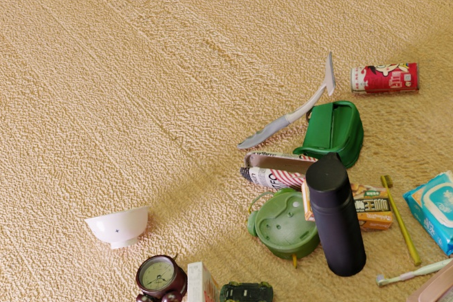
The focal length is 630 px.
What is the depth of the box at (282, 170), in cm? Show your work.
Edges: (240, 168), (305, 173)
Real span parallel to the image plane ≈ 12.0 cm
Apparent span = √((305 − 240)² + (173 − 168)²) = 65 px
Distance from the camera = focal length × real span ÷ apparent span = 630 × 12.0 ÷ 65 = 116.3 cm
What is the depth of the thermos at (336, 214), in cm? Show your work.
Edges: (323, 155), (350, 276)
Real span parallel to the image plane ≈ 19.1 cm
Apparent span = √((350 − 323)² + (276 − 155)²) = 124 px
Distance from the camera = focal length × real span ÷ apparent span = 630 × 19.1 ÷ 124 = 97.0 cm
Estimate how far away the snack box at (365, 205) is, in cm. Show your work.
Edges: (303, 207), (391, 210)
Real span parallel to the image plane ≈ 15.1 cm
Apparent span = √((391 − 303)² + (210 − 207)²) = 88 px
Distance from the camera = focal length × real span ÷ apparent span = 630 × 15.1 ÷ 88 = 108.1 cm
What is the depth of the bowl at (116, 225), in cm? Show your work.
Edges: (84, 221), (148, 207)
Real span parallel to the image plane ≈ 11.9 cm
Apparent span = √((148 − 84)² + (221 − 207)²) = 66 px
Distance from the camera = focal length × real span ÷ apparent span = 630 × 11.9 ÷ 66 = 113.6 cm
